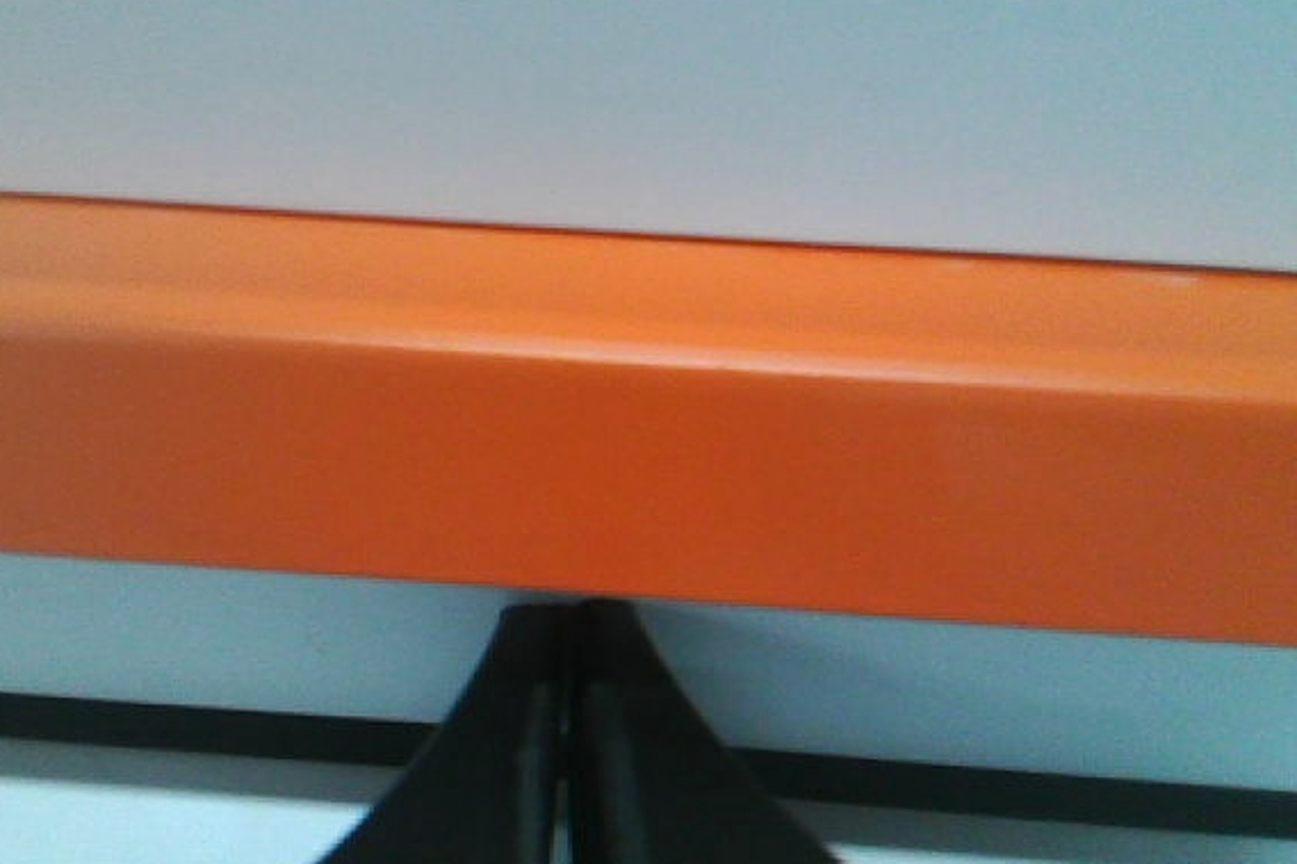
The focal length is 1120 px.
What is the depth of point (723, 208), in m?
0.093
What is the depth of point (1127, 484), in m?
0.082
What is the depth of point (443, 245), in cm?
9.5
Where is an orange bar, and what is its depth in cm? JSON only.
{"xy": [1006, 441], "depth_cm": 8.2}
